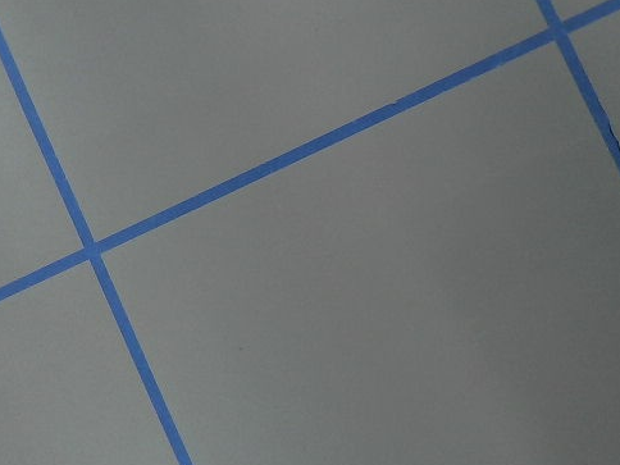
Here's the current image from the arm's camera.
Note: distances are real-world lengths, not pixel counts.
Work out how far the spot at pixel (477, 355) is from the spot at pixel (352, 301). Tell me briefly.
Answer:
Estimated: 103 millimetres.
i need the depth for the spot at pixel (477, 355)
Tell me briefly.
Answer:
Approximately 459 millimetres.
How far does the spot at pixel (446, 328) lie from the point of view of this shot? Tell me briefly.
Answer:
Estimated at 461 millimetres.
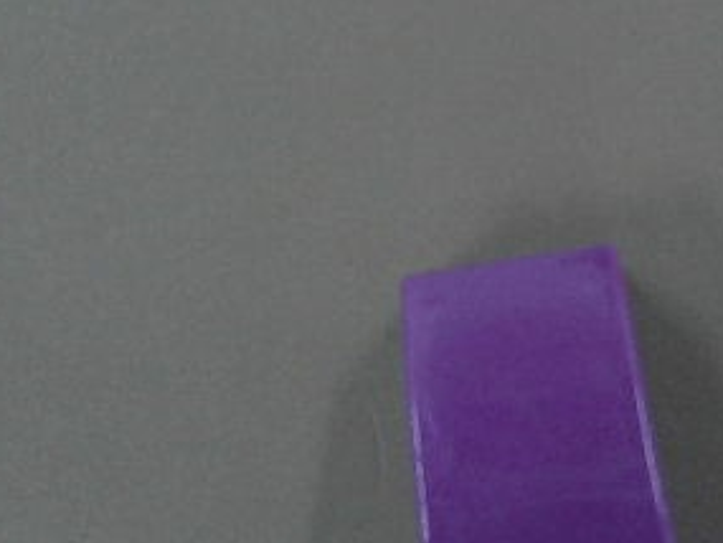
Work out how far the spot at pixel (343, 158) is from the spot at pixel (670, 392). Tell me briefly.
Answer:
Estimated: 64 millimetres.
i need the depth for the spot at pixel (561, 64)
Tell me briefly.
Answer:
Approximately 187 millimetres.
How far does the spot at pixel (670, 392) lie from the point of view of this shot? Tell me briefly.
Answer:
Estimated at 179 millimetres.
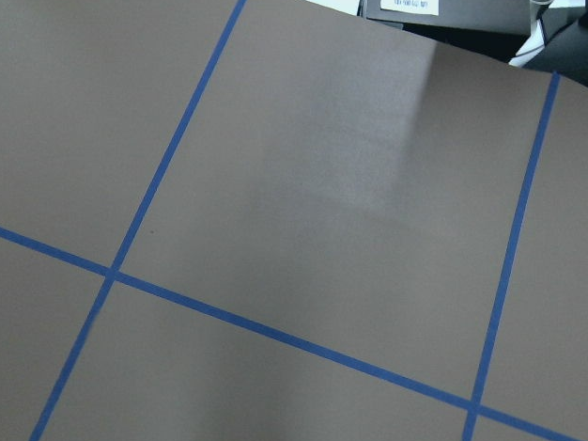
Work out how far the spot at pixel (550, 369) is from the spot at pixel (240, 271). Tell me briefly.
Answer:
Estimated: 339 millimetres.
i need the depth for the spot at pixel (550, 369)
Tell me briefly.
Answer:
Approximately 448 millimetres.
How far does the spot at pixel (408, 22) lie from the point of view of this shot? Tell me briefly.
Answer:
Estimated at 577 millimetres.
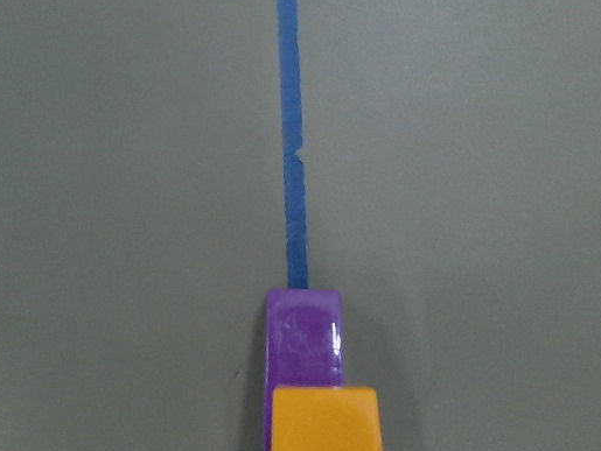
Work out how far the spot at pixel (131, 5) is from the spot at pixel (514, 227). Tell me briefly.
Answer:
Estimated: 214 millimetres.
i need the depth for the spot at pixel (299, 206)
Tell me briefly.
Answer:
Approximately 253 millimetres.
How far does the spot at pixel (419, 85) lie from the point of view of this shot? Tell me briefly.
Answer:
Estimated at 263 millimetres.
